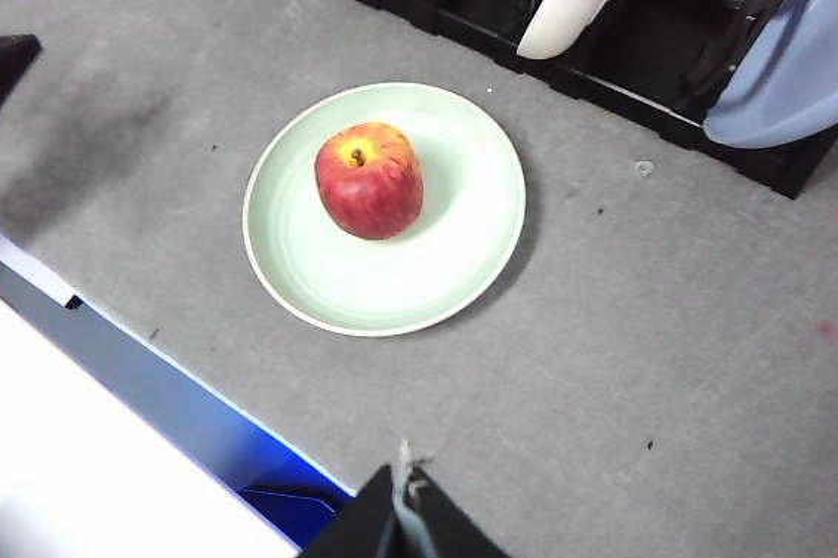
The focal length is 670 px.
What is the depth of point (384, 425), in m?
0.439
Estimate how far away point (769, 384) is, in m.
0.414
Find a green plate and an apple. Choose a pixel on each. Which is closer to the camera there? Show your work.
Green plate: pixel (350, 284), depth ≈ 46.7 cm
Apple: pixel (369, 178), depth ≈ 41.9 cm
Depths: 41.9 < 46.7
Closer to the camera: apple
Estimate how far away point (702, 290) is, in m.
0.438
